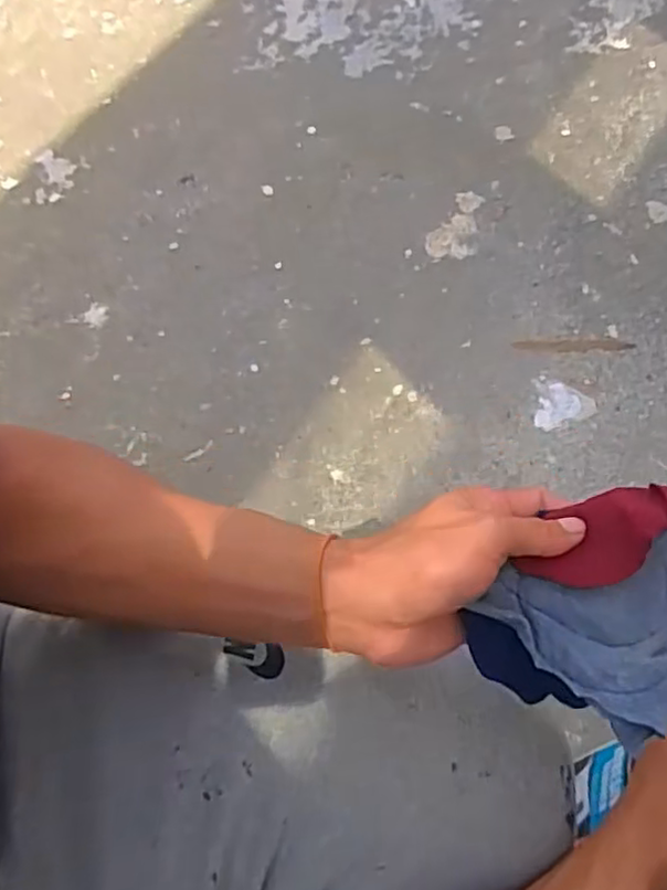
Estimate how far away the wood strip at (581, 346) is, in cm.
88.7
